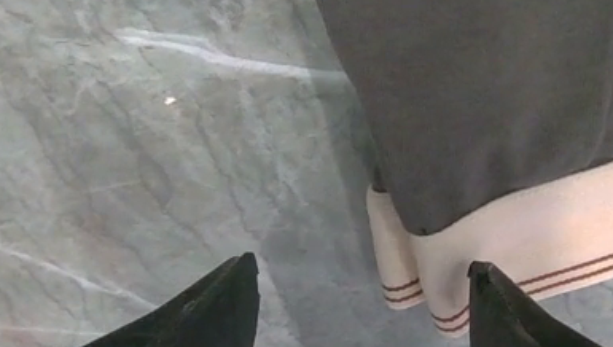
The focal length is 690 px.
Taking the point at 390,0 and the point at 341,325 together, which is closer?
the point at 390,0

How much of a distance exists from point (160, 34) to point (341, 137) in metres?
0.04

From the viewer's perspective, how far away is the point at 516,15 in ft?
0.43

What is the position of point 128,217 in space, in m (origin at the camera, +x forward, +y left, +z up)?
(0.163, 0.040, -0.010)

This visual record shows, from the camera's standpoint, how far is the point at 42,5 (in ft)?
0.46

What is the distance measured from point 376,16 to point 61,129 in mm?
71

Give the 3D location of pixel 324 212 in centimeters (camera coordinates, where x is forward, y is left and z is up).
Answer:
(16.0, -0.5, -0.9)

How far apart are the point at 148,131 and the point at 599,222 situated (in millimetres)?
102

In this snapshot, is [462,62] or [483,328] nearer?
[483,328]

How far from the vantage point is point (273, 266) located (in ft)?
0.55

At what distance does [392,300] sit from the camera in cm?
15.9

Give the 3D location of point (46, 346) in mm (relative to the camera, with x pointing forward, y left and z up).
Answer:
(180, 64, -43)

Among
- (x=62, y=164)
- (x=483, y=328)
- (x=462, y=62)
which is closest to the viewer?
(x=483, y=328)

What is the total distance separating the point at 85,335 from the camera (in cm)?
17.9

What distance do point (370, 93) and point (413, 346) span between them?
75 millimetres

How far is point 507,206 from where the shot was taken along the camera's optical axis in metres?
0.15

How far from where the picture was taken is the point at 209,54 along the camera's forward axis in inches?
5.69

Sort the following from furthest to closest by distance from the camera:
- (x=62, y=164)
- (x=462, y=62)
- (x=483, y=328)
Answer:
1. (x=62, y=164)
2. (x=462, y=62)
3. (x=483, y=328)

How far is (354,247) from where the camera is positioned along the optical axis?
16.5 centimetres

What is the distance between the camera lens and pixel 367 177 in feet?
0.51

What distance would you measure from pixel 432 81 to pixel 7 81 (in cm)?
8.7

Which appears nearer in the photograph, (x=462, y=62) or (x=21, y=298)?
(x=462, y=62)

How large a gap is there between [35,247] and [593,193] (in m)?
0.13
